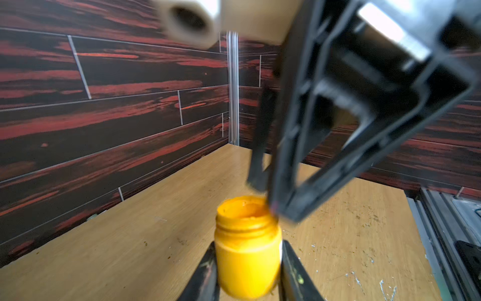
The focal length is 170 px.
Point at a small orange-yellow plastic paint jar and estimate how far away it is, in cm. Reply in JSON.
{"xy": [248, 237], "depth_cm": 6.9}
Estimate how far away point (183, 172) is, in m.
0.599
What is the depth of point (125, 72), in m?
0.405
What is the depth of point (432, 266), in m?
0.330
